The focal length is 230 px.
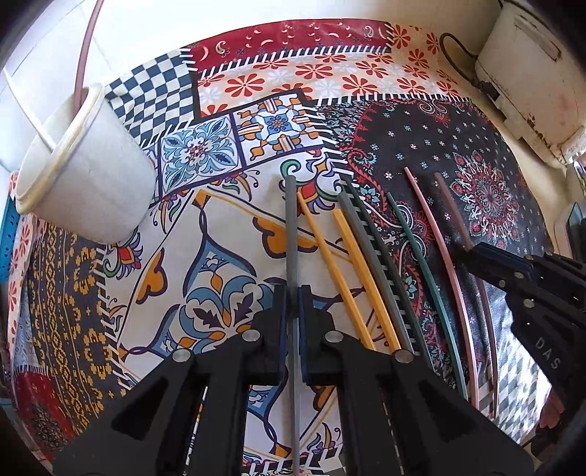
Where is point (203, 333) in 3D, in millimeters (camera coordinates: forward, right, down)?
(120, -55, 59)

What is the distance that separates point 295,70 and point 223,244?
0.193m

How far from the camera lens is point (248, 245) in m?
0.136

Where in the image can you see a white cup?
(84, 172)

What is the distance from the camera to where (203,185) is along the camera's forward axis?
0.486 feet

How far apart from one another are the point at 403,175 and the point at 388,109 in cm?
7.6

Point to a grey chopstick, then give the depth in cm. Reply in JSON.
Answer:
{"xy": [291, 227], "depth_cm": 13.7}

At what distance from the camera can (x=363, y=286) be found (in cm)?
12.9

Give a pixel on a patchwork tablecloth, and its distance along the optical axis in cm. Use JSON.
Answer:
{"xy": [256, 84], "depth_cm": 18.3}

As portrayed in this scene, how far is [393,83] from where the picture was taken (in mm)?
190

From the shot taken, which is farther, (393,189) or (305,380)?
(393,189)

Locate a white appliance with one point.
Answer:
[527, 73]

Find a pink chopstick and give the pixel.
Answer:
(84, 48)

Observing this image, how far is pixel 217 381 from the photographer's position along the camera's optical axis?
5.4 cm

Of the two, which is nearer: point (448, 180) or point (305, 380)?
point (305, 380)

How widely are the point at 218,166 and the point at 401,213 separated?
133mm

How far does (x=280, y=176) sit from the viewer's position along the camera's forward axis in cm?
15.0

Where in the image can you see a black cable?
(448, 57)

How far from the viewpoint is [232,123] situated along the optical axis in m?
0.166

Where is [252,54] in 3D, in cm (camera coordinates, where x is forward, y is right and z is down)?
(19.0, -4.6, -20.4)

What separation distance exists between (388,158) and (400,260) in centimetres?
8.0

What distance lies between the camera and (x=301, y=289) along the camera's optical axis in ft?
0.372

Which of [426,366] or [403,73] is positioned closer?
[426,366]
